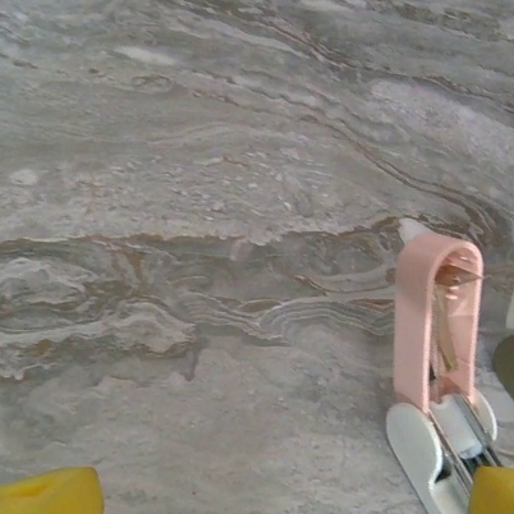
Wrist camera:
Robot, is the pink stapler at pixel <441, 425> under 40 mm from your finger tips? no
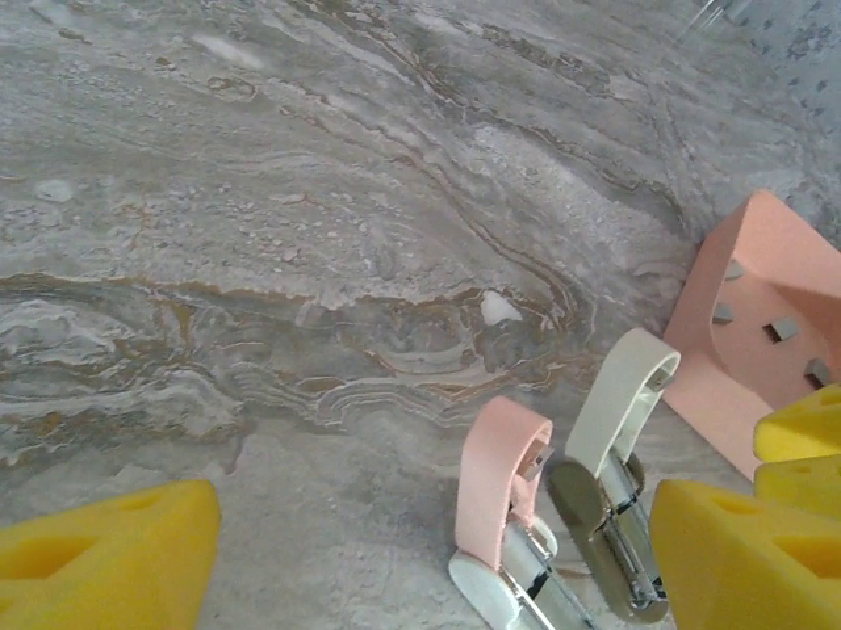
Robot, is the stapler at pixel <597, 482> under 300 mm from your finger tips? yes
